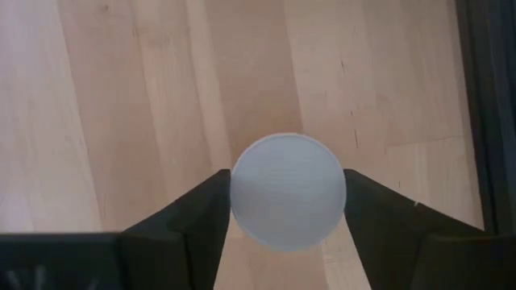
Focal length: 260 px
Q1. From fingertips to the white cap, what's the distance (inches)? Format: JSON
A1. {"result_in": 0.6}

